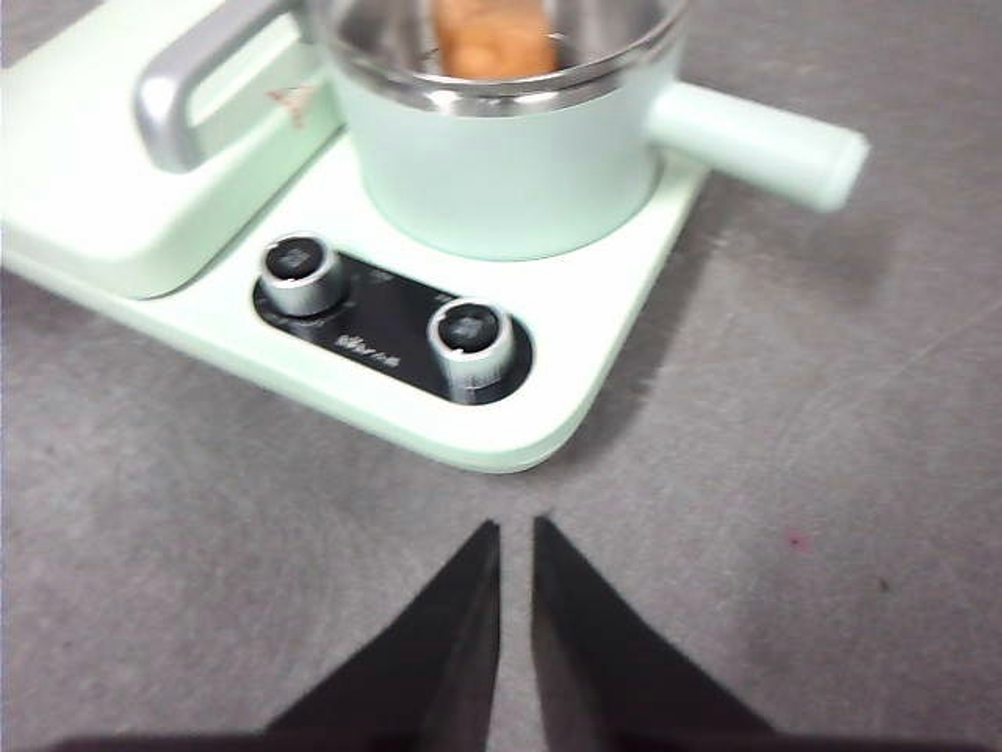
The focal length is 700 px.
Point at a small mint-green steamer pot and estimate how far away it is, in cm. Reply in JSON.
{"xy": [526, 168], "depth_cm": 28.2}
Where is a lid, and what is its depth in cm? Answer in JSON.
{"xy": [127, 226], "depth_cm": 30.3}
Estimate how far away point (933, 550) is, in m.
0.299
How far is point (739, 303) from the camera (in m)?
0.378
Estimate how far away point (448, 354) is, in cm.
27.7
